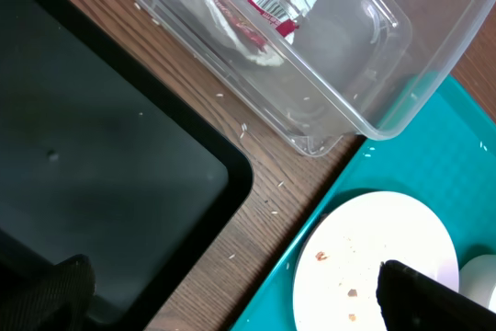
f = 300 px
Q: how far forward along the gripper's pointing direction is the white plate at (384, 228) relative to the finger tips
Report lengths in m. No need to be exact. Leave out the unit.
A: 0.17
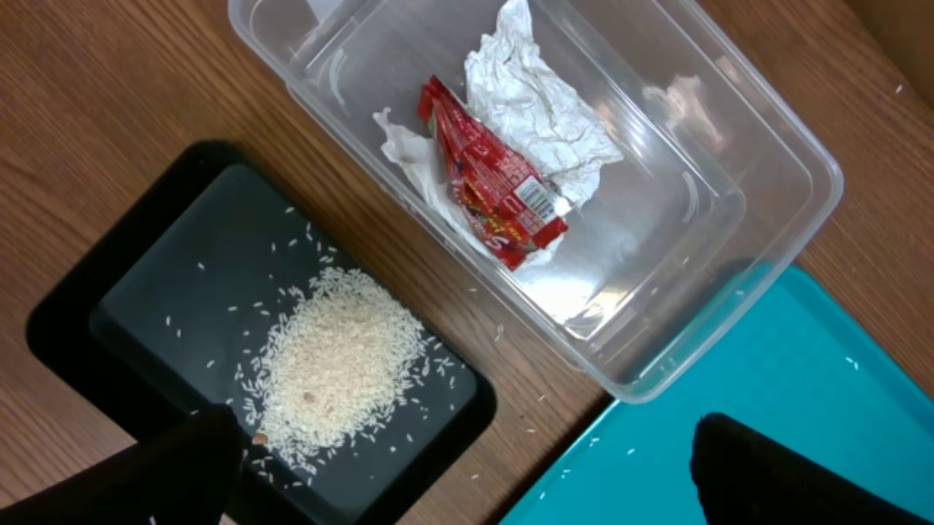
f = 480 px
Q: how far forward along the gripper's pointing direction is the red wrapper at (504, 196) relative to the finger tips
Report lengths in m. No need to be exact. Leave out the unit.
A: 0.23
